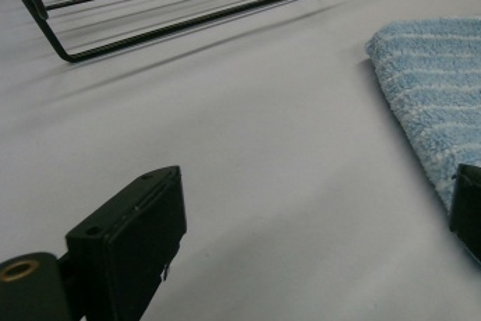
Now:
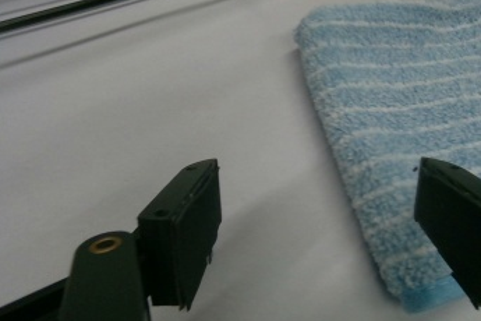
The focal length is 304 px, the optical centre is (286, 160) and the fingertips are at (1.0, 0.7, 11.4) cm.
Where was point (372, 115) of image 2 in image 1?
[447, 112]
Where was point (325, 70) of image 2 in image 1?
[401, 75]
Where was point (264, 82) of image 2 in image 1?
[341, 87]
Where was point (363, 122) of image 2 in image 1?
[440, 117]
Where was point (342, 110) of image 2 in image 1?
[420, 108]
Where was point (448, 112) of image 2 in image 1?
out of view
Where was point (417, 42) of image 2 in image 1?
[476, 52]
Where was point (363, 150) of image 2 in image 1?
[444, 140]
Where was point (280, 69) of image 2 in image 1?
[353, 76]
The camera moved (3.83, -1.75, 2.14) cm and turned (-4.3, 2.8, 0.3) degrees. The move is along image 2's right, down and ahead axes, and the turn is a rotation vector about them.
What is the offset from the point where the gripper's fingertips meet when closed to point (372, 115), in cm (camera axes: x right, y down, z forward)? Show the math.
Same point in image 1: (447, 112)
Lens distortion: small
With the camera's turn undone = (447, 112) rotated by (4.3, -2.8, -0.3) degrees = (430, 89)
Shift in x = 430 - 372 = 58 px
Pixels from centre = 430 - 286 = 144 px
Depth = (focal length * move right - pixels from centre * move ahead) / shift = (304 * 3.83 - 144 * 2.14) / 58 = (1164.32 - 308.16) / 58 = 856.16 / 58 = 14.8 cm
Right of the camera = (x - centre x) * depth / focal length = (372 - 286) * 14.8 / 304 = 4.2 cm
Down from the camera = (y - centre y) * depth / focal length = (115 - 160) * 14.8 / 304 = -2.2 cm
Offset = (right, down, depth) - fingertips = (4.2, -2.2, 14.8) - (1.0, 0.7, 11.4) = (3.2, -2.9, 3.4) cm
Would the fingertips close on that exact spot? no
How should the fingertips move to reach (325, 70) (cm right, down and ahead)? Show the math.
Same point in image 1: (401, 75)
Lens distortion: small
With the camera's turn undone = (401, 75) rotated by (4.3, -2.8, -0.3) degrees = (386, 51)
Shift in x = 386 - 325 = 61 px
Pixels from centre = 386 - 286 = 100 px
Depth = (focal length * move right - pixels from centre * move ahead) / shift = (304 * 3.83 - 100 * 2.14) / 61 = (1164.32 - 214) / 61 = 950.32 / 61 = 15.6 cm
Right of the camera = (x - centre x) * depth / focal length = (325 - 286) * 15.6 / 304 = 2.0 cm
Down from the camera = (y - centre y) * depth / focal length = (70 - 160) * 15.6 / 304 = -4.6 cm
Offset = (right, down, depth) - fingertips = (2.0, -4.6, 15.6) - (1.0, 0.7, 11.4) = (1.0, -5.3, 4.2) cm
Would the fingertips close on that exact spot? no
